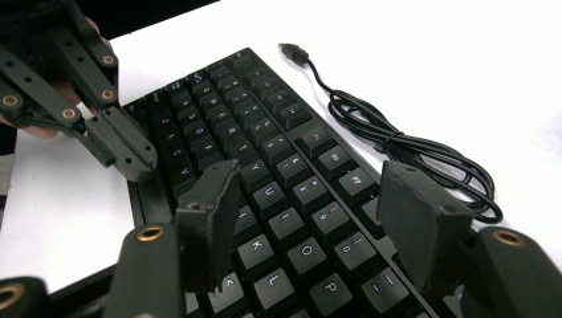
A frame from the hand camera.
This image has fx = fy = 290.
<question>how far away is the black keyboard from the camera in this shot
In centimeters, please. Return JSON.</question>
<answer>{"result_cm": 13.1}</answer>
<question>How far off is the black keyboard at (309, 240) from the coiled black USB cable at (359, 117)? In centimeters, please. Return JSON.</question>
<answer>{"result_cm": 10.5}</answer>
